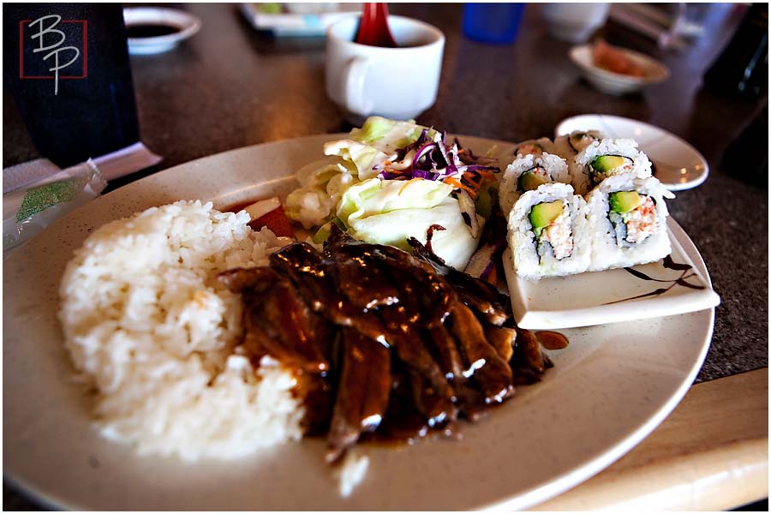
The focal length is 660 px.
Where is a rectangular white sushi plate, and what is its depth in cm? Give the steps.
Pixel: (612, 292)
Endpoints: (511, 306), (708, 278)
Size in pixels = √((708 - 511)² + (306 - 278)²) = 199 px
Actual size ≈ 8.4 cm
Depth = focal length · actual size / size in pixels = 660 · 8.4 / 199 = 27.9 cm
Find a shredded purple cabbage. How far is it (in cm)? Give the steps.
Pixel: (438, 160)
Endpoints: (373, 168), (494, 159)
Size in pixels = √((494 - 373)² + (168 - 159)²) = 121 px
Actual size ≈ 6.2 cm
Depth = focal length · actual size / size in pixels = 660 · 6.2 / 121 = 33.8 cm
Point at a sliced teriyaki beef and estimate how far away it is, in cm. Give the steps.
Pixel: (384, 338)
Endpoints: (219, 277), (538, 379)
Size in pixels = √((538 - 219)² + (379 - 277)²) = 335 px
Actual size ≈ 13.0 cm
Depth = focal length · actual size / size in pixels = 660 · 13.0 / 335 = 25.6 cm
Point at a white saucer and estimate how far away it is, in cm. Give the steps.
Pixel: (652, 143)
Endpoints: (564, 119), (708, 174)
Size in pixels = √((708 - 564)² + (174 - 119)²) = 154 px
Actual size ≈ 9.9 cm
Depth = focal length · actual size / size in pixels = 660 · 9.9 / 154 = 42.4 cm
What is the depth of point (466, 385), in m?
0.26
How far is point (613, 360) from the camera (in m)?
0.27
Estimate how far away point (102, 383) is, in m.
0.23
